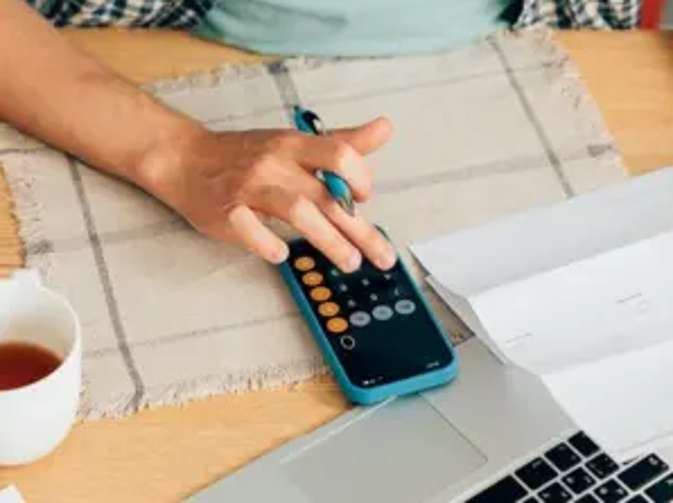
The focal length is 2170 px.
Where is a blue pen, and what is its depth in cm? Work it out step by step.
Location: (328, 177)
Opposite edges: (299, 107), (353, 215)
Size in the image = sqrt((353 - 299)**2 + (215 - 107)**2) = 121 px
Physical size ~ 9.1 cm
Distance from the camera = focal length * physical size / size in the image = 2170 * 9.1 / 121 = 163.2 cm
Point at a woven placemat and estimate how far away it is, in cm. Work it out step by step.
Location: (242, 298)
Opposite edges: (71, 298), (581, 86)
Size in the image = sqrt((581 - 71)**2 + (298 - 86)**2) = 552 px
Physical size ~ 41.7 cm
Distance from the camera = focal length * physical size / size in the image = 2170 * 41.7 / 552 = 163.9 cm
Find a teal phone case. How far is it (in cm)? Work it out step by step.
Location: (339, 368)
Opposite edges: (281, 274), (443, 384)
Size in the image = sqrt((443 - 281)**2 + (384 - 274)**2) = 196 px
Physical size ~ 13.5 cm
Distance from the camera = focal length * physical size / size in the image = 2170 * 13.5 / 196 = 149.5 cm
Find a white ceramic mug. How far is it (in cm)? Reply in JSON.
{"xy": [19, 407], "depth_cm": 140.1}
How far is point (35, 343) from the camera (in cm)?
146.2
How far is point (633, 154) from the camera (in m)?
1.699
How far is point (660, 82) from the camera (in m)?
1.783
